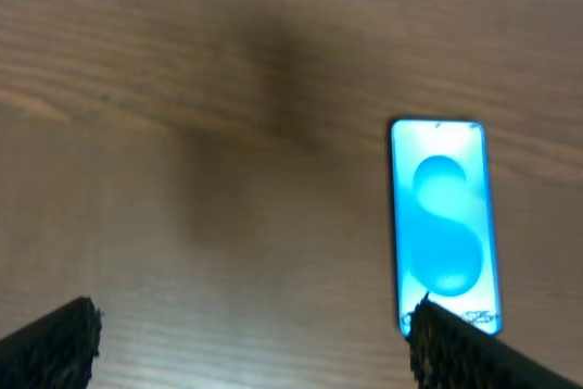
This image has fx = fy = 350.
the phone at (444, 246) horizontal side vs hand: right
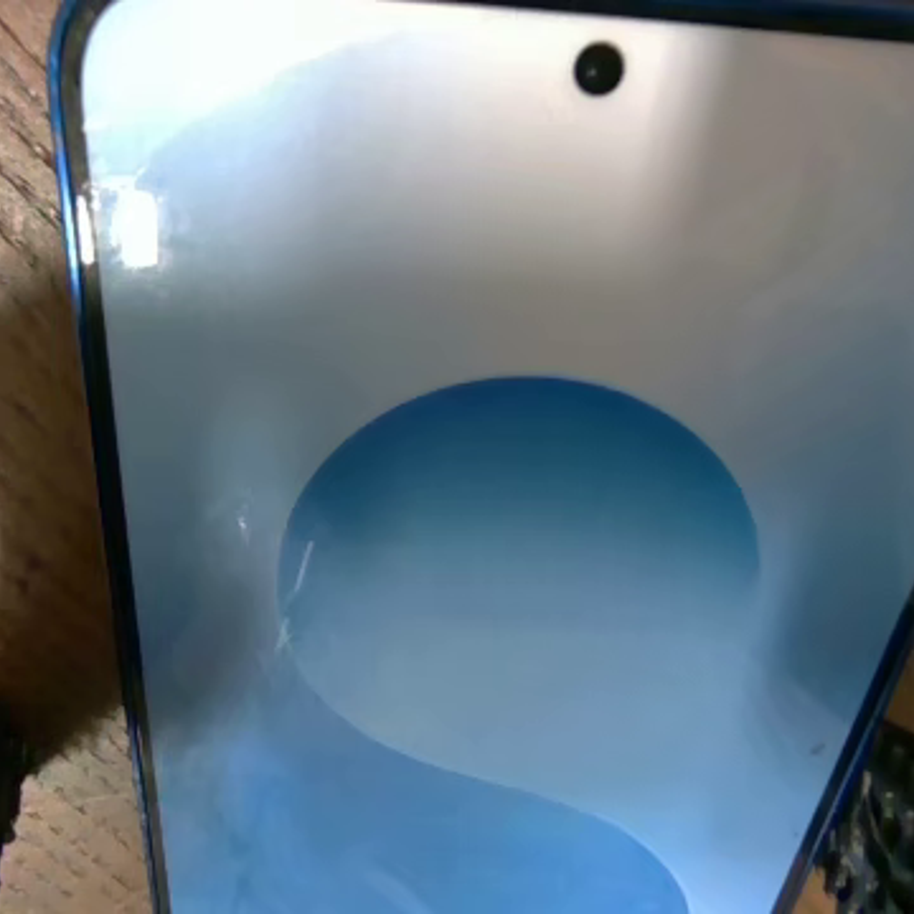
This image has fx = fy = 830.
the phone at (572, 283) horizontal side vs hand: right
